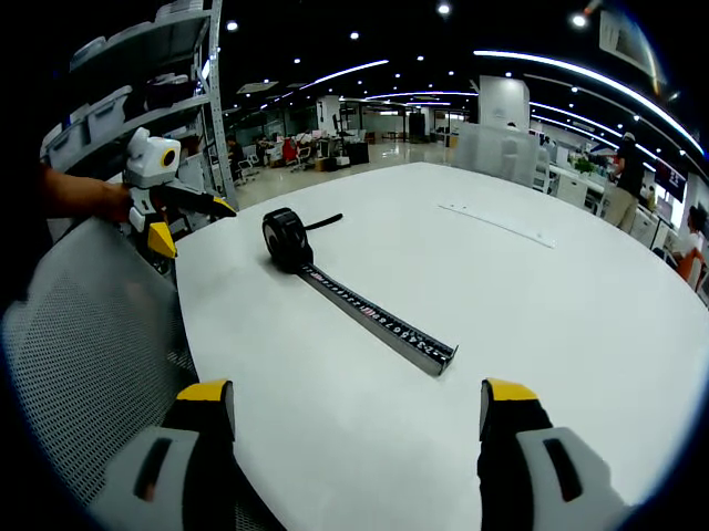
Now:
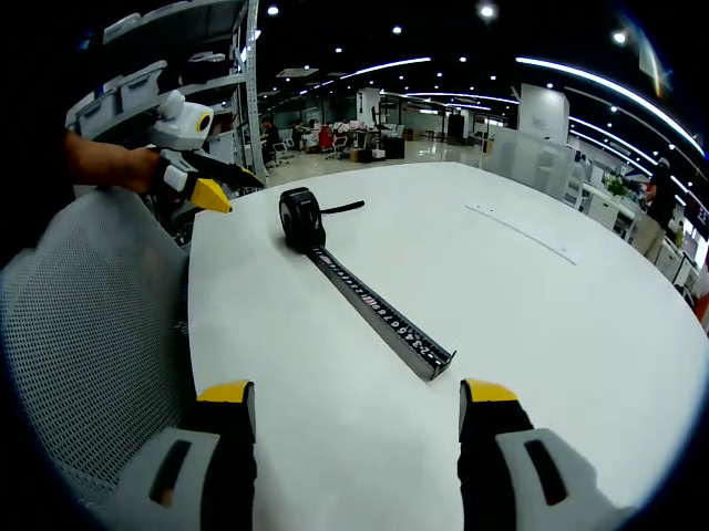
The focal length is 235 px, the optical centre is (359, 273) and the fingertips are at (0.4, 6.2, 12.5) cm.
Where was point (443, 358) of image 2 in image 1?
[447, 354]
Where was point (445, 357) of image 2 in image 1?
[449, 353]
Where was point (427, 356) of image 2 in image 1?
[432, 354]
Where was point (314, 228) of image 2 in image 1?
[300, 247]
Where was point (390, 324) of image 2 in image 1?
[392, 331]
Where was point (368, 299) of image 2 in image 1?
[366, 310]
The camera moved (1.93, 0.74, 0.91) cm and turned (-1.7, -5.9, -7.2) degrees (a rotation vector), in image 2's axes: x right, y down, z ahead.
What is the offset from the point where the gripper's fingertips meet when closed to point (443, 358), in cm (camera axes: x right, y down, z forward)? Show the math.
Match in image 1: (447, 354)
Lens distortion: small
Without the rotation = (447, 354) rotated by (1.7, 5.9, 7.2) degrees = (464, 362)
Parallax in x = 464 - 443 = 21 px
Pixels from centre = 464 - 359 = 105 px
Depth = (focal length * move right - pixels from centre * move ahead) / parallax = (235 * 1.93 - 105 * 0.91) / 21 = (453.55 - 95.55) / 21 = 358 / 21 = 17.0 cm
Right of the camera ≈ 6.6 cm
Down from the camera ≈ 6.8 cm
From the fingertips = (right, down, depth) - fingertips = (6.6, 6.8, 17.0) - (0.4, 6.2, 12.5) = (6.2, 0.6, 4.5) cm
Between the fingers? no
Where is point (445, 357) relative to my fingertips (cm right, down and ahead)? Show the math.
Match in image 1: (449, 353)
Lens distortion: small
Without the rotation = (449, 353) rotated by (1.7, 5.9, 7.2) degrees = (466, 361)
Parallax in x = 466 - 445 = 21 px
Pixels from centre = 466 - 359 = 107 px
Depth = (focal length * move right - pixels from centre * move ahead) / parallax = (235 * 1.93 - 107 * 0.91) / 21 = (453.55 - 97.37) / 21 = 356.18 / 21 = 17.0 cm
Right of the camera ≈ 6.9 cm
Down from the camera ≈ 6.8 cm
From the fingertips = (right, down, depth) - fingertips = (6.9, 6.8, 17.0) - (0.4, 6.2, 12.5) = (6.5, 0.6, 4.5) cm
Between the fingers? no
